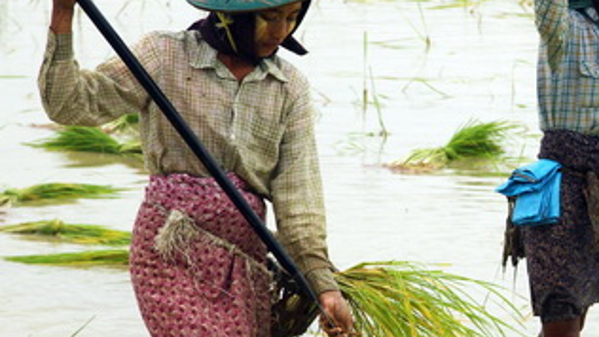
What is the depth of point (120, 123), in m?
15.45
